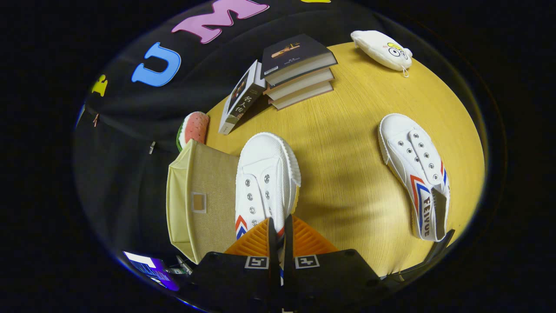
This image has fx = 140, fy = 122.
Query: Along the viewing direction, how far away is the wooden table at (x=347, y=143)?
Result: Looks like 25.4 centimetres.
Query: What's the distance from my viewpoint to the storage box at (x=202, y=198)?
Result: About 21.7 centimetres from the camera.
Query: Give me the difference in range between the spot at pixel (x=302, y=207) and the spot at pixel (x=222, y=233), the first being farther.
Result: About 5.4 centimetres.
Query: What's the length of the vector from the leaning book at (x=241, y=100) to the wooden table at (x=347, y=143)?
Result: About 28.8 centimetres apart.
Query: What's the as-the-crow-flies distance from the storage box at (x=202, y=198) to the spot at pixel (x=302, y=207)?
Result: Approximately 19.3 centimetres.
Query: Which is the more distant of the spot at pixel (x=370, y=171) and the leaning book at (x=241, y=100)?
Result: That would be the leaning book at (x=241, y=100).
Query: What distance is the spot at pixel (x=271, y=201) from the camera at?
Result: Depth: 13.4 centimetres.
